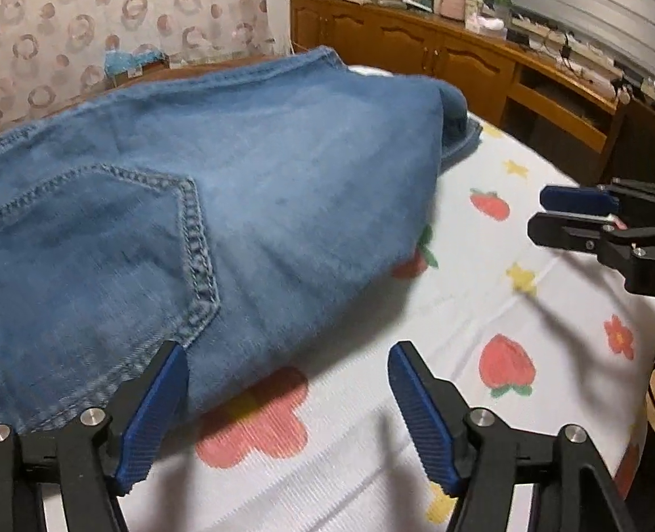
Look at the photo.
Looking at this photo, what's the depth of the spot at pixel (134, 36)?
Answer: Approximately 137.9 centimetres
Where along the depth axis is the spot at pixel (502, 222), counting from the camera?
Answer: Approximately 23.6 centimetres
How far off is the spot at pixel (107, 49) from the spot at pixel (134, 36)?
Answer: Approximately 16.4 centimetres
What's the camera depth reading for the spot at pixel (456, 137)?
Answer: Approximately 30.0 centimetres
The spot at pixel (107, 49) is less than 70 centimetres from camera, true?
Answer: No
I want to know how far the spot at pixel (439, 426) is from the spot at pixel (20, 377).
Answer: Approximately 16.0 centimetres
